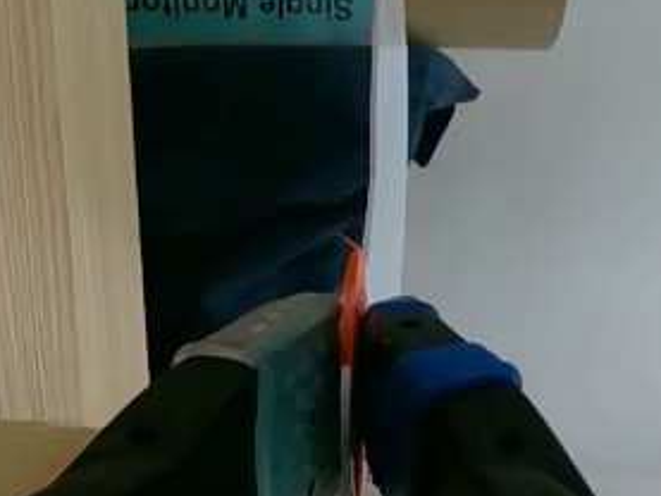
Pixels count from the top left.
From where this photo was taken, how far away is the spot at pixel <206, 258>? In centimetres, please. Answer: Around 56.4 centimetres.
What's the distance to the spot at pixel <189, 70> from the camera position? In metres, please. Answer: 0.494 metres, roughly.
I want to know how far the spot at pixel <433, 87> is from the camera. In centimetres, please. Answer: 57.2 centimetres, roughly.
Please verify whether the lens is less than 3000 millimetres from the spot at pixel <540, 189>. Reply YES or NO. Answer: YES
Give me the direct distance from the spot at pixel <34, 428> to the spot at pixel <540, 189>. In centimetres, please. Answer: About 127.9 centimetres apart.
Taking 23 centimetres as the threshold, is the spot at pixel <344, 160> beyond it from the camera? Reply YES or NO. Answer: YES
